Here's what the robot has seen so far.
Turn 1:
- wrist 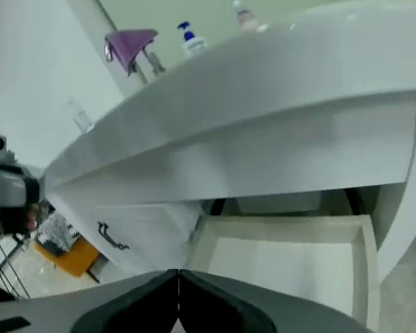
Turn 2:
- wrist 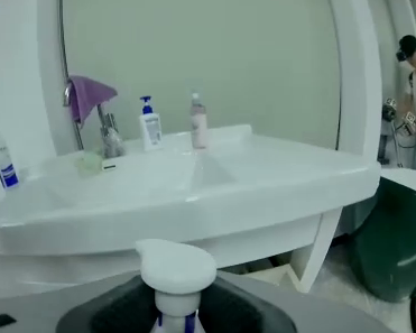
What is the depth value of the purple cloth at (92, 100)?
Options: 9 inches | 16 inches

16 inches

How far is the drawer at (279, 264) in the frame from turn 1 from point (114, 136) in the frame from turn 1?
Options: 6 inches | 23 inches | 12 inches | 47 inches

12 inches

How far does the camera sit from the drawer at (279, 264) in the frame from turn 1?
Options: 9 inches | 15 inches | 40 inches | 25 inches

9 inches

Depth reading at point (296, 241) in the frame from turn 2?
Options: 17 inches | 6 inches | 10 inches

10 inches

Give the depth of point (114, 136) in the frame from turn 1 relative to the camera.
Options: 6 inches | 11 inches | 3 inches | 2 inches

6 inches

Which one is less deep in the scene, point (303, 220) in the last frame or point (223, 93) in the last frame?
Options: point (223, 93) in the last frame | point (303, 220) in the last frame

point (303, 220) in the last frame

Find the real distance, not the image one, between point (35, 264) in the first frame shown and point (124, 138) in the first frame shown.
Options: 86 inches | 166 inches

86 inches

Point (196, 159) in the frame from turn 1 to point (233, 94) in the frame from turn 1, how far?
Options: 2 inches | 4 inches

4 inches

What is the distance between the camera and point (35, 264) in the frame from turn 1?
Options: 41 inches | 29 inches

41 inches

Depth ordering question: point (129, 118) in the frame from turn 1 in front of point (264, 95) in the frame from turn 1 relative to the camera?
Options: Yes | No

No

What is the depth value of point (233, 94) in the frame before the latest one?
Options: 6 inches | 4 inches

4 inches

